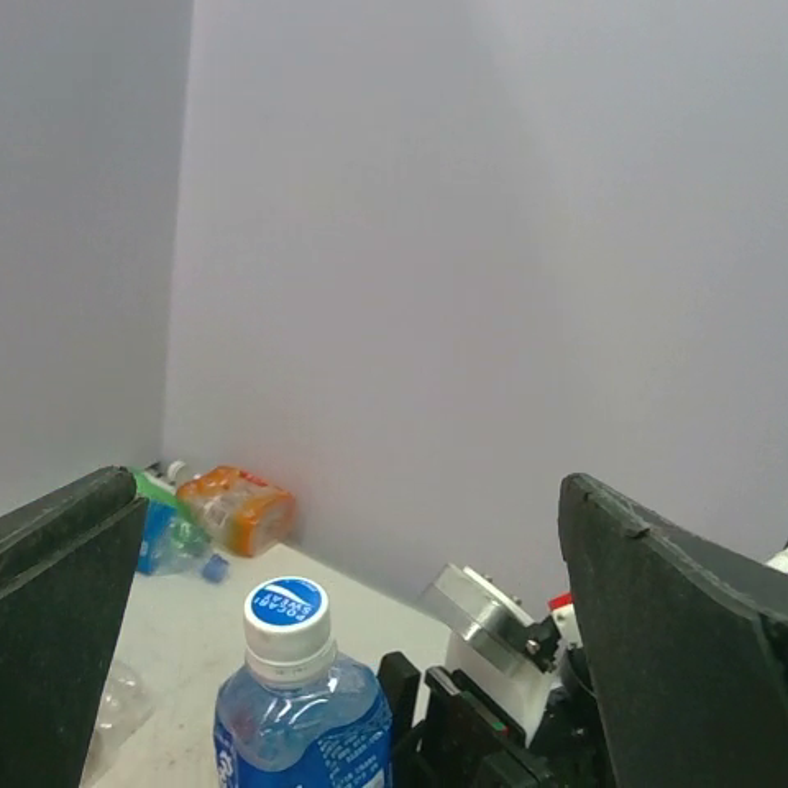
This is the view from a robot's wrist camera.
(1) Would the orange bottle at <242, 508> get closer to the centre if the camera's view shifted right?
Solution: no
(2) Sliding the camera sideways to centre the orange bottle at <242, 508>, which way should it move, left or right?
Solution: left
